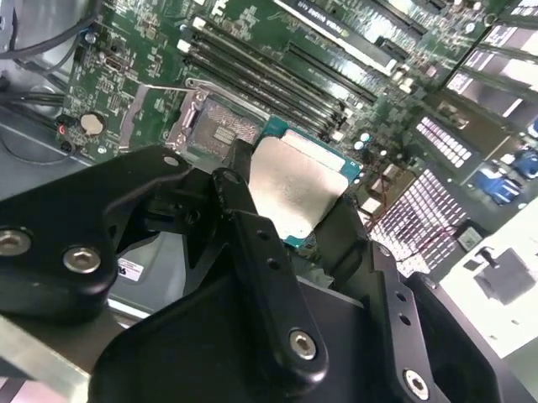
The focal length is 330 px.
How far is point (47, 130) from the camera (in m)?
0.33
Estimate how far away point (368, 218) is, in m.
0.33
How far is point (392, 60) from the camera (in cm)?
21.6
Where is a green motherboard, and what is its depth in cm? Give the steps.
Location: (345, 69)
Edges: (70, 81), (445, 81)
Apparent size = 445 - 70 = 375 px
Physical size ≈ 33.0 cm
Depth = focal length * physical size / apparent size = 330 * 33.0 / 375 = 29.0 cm
